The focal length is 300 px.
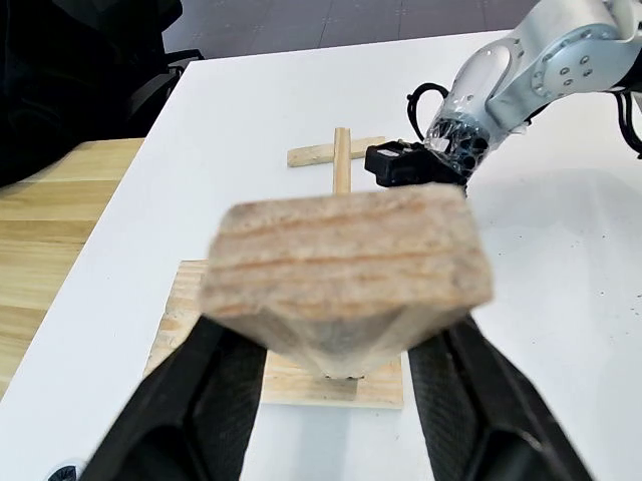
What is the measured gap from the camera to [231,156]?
0.435 m

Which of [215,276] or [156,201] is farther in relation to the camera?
[156,201]

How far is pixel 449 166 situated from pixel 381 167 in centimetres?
5.9

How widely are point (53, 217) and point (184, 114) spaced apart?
25.0cm

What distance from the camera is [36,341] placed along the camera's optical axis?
339 millimetres

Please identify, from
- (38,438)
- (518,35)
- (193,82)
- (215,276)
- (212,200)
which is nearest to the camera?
(215,276)

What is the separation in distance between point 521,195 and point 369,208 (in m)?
0.340

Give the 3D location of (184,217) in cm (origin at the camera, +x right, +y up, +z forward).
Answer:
(-18.9, 5.8, 39.4)

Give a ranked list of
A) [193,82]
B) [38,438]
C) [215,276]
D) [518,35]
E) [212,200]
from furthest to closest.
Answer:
[193,82]
[212,200]
[38,438]
[518,35]
[215,276]

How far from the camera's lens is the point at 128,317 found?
33.6cm

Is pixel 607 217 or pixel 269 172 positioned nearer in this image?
pixel 607 217

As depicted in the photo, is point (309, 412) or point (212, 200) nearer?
point (309, 412)

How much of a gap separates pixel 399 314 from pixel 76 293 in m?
0.438

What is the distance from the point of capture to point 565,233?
0.304 m

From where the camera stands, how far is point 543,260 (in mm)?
295

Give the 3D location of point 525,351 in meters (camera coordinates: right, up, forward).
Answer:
(0.167, -0.076, 0.260)

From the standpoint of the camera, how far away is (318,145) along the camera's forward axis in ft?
1.345

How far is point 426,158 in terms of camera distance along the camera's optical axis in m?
0.235

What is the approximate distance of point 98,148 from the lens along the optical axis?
1.669ft

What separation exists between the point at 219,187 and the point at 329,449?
1.100 feet

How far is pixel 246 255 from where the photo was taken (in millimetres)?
62

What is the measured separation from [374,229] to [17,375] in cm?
45.2

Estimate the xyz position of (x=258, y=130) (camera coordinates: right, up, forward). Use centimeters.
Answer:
(-10.7, 19.8, 45.4)
